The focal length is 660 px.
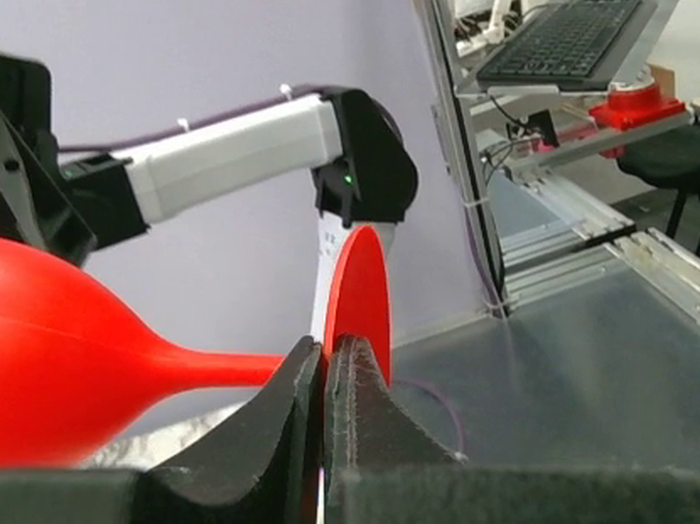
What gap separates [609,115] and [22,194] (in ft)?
4.497

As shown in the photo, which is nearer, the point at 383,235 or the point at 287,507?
the point at 287,507

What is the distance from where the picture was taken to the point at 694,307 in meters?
0.876

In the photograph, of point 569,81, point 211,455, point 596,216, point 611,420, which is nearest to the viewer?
point 211,455

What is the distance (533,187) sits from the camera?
1.334m

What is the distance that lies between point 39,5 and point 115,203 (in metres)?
0.402

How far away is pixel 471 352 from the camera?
0.924 meters

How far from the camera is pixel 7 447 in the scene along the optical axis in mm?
165

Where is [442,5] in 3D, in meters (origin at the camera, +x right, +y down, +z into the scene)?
(0.111, -0.306, 0.788)

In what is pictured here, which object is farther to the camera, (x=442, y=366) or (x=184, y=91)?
(x=442, y=366)

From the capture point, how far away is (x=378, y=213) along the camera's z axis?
586 millimetres

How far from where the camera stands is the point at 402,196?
1.949 ft

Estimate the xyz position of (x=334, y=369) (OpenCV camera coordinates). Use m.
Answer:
(-0.003, 0.019, 0.119)

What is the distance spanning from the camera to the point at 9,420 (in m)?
0.164

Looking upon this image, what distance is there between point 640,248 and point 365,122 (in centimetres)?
66.9

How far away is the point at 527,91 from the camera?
2.337 ft

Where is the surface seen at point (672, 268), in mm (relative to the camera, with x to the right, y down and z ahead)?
(477, 10, 965)

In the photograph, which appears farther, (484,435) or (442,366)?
(442,366)

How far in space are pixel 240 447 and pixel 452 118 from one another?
0.806 m

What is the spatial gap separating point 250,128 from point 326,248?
14.9 cm

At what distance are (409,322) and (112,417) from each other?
834 mm

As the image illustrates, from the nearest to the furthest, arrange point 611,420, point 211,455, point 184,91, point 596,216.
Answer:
point 211,455
point 611,420
point 184,91
point 596,216

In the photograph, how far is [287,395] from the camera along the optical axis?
10.4cm
